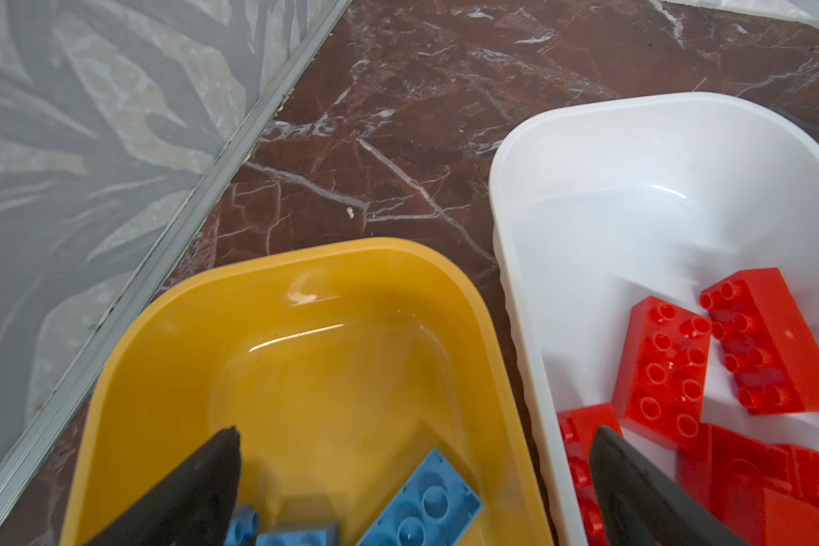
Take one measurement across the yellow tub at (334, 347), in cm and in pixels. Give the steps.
Actual size ≈ 16.5 cm
Edges: (92, 397), (513, 402)
Apparent size = √((513 − 92)² + (402 − 397)²) = 421 px
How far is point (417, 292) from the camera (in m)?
0.18
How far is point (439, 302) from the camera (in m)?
0.18
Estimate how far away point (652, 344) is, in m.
0.18
